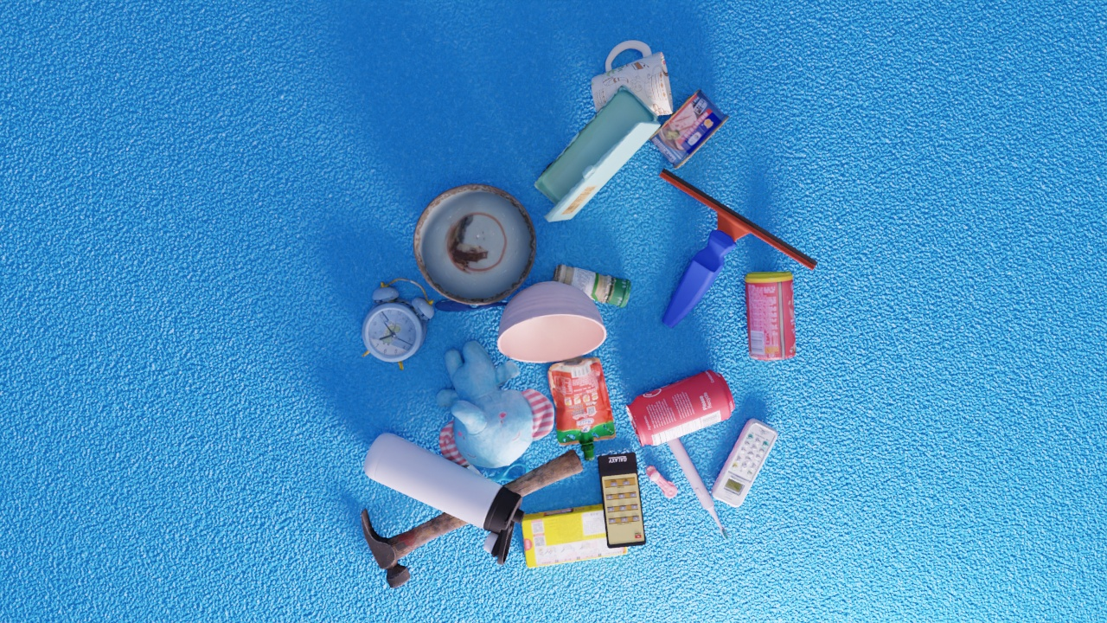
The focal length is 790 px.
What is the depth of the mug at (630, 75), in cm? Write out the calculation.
Opposite edges: (591, 83), (670, 83)
Physical size ~ 10.7 cm
Apparent size = 670 - 591 = 79 px
Distance from the camera = focal length * physical size / apparent size = 790 * 10.7 / 79 = 107.0 cm
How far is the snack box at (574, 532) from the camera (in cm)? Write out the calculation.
Opposite edges: (526, 562), (627, 548)
Physical size ~ 15.1 cm
Apparent size = sqrt((627 - 526)**2 + (562 - 548)**2) = 102 px
Distance from the camera = focal length * physical size / apparent size = 790 * 15.1 / 102 = 117.0 cm
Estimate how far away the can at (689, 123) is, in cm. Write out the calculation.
Opposite edges: (713, 103), (663, 155)
Physical size ~ 10.0 cm
Apparent size = sqrt((713 - 663)**2 + (155 - 103)**2) = 72 px
Distance from the camera = focal length * physical size / apparent size = 790 * 10.0 / 72 = 109.7 cm
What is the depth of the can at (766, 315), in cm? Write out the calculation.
Opposite edges: (768, 271), (772, 360)
Physical size ~ 12.7 cm
Apparent size = sqrt((772 - 768)**2 + (360 - 271)**2) = 89 px
Distance from the camera = focal length * physical size / apparent size = 790 * 12.7 / 89 = 112.7 cm
